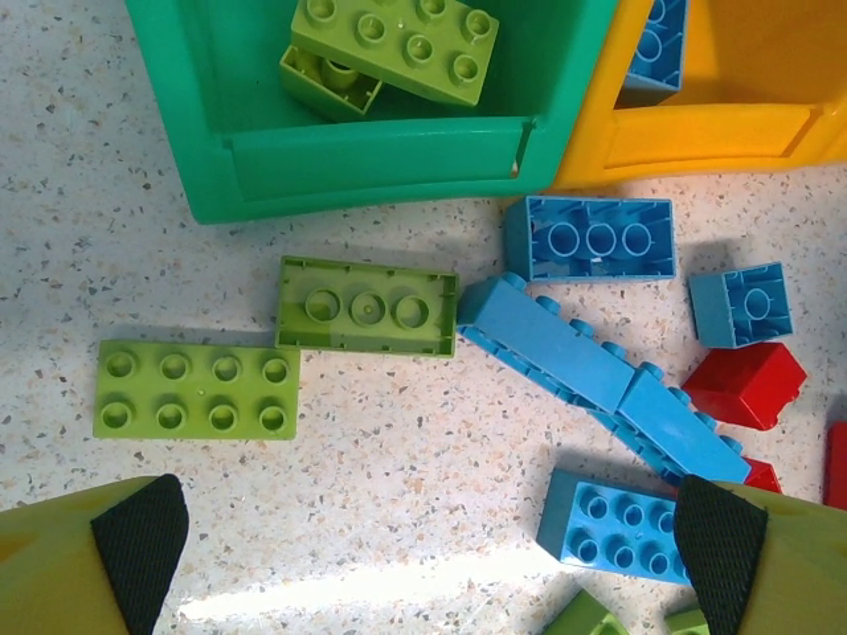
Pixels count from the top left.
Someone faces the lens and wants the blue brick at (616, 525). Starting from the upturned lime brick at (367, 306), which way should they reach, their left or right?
Left.
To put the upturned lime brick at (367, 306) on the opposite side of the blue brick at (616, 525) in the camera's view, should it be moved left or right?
Right.
